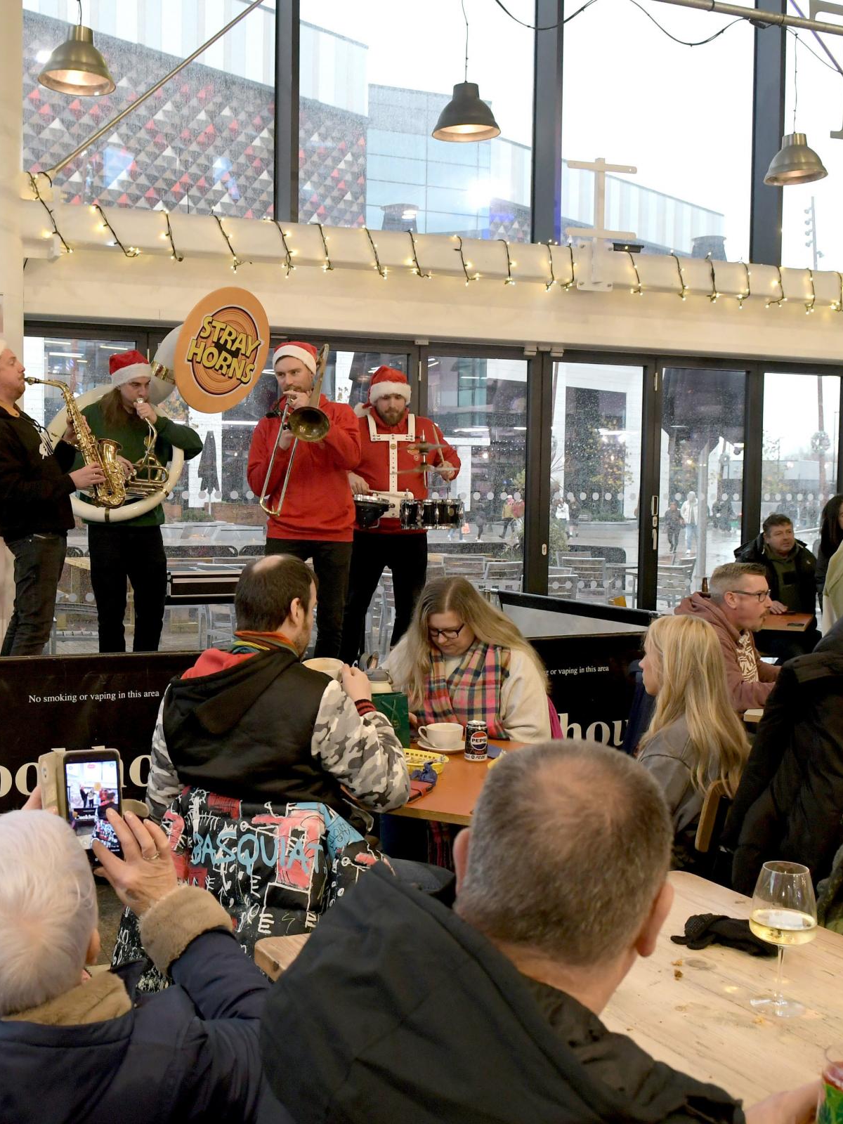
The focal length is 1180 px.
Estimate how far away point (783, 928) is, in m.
2.090
